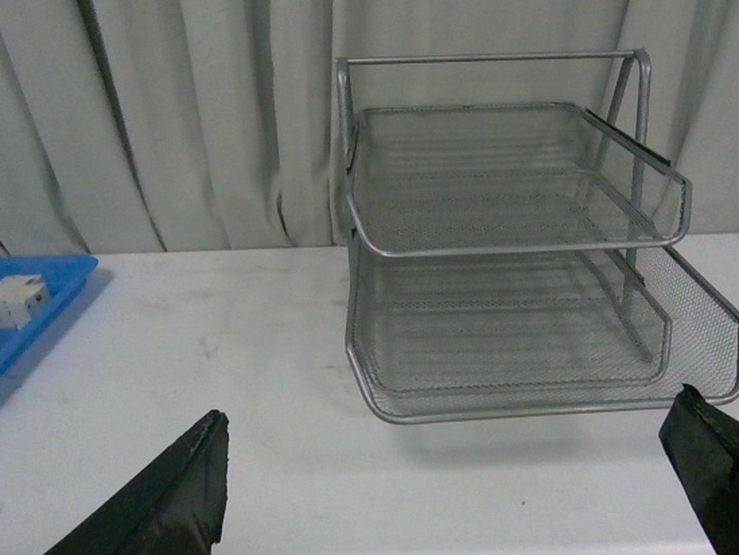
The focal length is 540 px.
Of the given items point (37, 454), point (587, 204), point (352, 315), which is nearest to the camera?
point (352, 315)

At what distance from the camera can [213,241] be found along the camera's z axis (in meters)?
0.743

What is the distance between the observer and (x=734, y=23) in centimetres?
56.5

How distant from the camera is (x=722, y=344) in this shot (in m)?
0.344

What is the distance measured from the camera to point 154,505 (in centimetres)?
7.1

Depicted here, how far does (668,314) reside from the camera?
0.420m

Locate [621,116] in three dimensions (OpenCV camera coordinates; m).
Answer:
(0.302, -0.193, 0.637)

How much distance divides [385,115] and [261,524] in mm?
480

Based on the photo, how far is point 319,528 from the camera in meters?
0.376

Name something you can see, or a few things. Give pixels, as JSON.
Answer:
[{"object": "rack", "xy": [517, 232]}]

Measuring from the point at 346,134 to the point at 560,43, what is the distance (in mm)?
302

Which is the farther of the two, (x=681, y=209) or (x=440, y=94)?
(x=440, y=94)

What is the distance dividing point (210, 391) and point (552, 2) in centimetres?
55.1

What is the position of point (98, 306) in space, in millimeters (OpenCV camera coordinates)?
(-321, 35, 641)

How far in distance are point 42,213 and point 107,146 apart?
14.5 cm

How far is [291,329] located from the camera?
0.591 meters

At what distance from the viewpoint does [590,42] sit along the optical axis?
0.618m

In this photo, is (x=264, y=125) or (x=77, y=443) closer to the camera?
(x=77, y=443)
